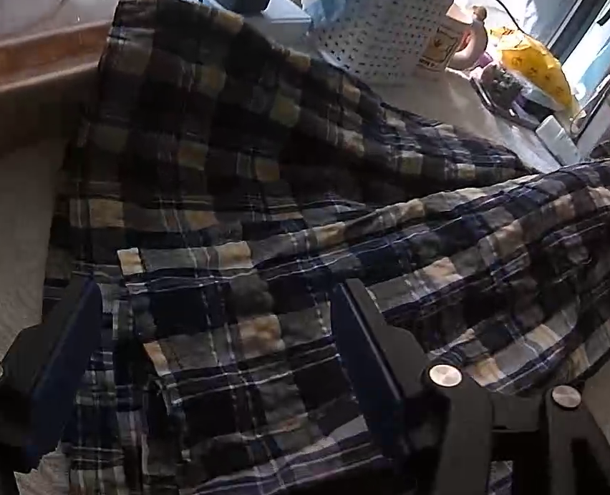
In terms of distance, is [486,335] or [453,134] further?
[453,134]

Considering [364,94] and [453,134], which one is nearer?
[364,94]

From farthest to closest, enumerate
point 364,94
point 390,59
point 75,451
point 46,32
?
point 390,59 > point 364,94 > point 46,32 > point 75,451

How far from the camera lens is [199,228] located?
204mm

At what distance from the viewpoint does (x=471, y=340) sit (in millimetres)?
207

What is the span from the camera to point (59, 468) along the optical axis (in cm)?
12.8

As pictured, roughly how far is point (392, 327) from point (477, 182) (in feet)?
0.780

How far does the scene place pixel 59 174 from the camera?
0.188 meters

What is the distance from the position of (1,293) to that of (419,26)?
37.7cm

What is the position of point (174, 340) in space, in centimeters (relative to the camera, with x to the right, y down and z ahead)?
(-4.9, 3.7, 16.4)

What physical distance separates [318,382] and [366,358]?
3.45 inches

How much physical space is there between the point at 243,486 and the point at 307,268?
0.322ft

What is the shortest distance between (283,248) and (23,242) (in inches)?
4.66

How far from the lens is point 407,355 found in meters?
0.090

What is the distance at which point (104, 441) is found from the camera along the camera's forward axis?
0.132m

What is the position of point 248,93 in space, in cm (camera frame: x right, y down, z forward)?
(-3.0, -8.3, 22.7)

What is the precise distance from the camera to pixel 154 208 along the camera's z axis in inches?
7.75

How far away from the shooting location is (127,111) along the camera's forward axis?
184 mm

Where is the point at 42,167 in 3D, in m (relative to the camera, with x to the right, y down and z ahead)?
(-0.131, -0.038, 0.190)

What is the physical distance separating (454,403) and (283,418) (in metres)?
0.103

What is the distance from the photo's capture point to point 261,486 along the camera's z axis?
0.462ft

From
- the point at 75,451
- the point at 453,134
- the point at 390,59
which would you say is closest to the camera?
the point at 75,451
